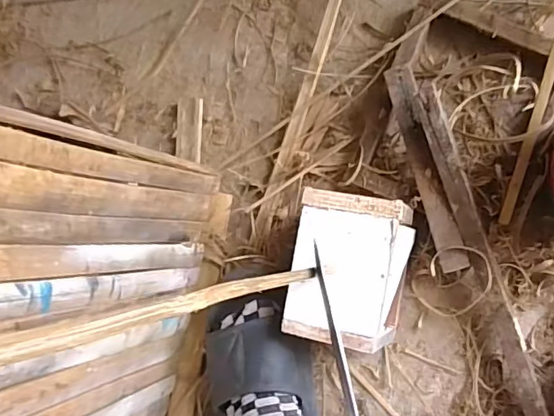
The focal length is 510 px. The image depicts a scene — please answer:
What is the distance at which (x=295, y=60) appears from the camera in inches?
27.52

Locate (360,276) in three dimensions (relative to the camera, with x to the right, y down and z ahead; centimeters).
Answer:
(8.7, 7.1, 51.8)

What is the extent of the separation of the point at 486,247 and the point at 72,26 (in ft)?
2.124

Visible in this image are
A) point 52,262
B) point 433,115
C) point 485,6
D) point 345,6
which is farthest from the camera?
point 345,6

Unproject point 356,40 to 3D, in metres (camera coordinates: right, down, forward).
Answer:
(0.107, -0.214, 0.676)

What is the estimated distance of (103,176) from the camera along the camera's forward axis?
48.1 cm

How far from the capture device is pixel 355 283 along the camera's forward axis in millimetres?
520

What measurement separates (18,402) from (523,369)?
49.1 cm

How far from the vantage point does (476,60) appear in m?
0.610

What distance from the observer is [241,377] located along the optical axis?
1.861 ft

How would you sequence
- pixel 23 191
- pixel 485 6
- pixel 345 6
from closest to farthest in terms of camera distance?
pixel 23 191, pixel 485 6, pixel 345 6

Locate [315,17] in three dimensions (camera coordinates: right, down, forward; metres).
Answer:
(0.057, -0.245, 0.696)

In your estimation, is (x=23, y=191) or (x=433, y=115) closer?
(x=23, y=191)

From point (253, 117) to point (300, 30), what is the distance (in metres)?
0.129

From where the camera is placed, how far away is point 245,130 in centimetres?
71.5

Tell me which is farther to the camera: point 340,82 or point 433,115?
point 340,82

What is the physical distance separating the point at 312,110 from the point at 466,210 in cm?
23.7

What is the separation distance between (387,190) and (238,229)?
211 millimetres

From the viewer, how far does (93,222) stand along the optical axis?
48.0 cm

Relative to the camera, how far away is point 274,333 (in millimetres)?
579

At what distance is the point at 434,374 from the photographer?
1.964ft

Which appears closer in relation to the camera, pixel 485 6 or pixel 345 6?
pixel 485 6

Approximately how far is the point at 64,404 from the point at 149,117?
399 mm
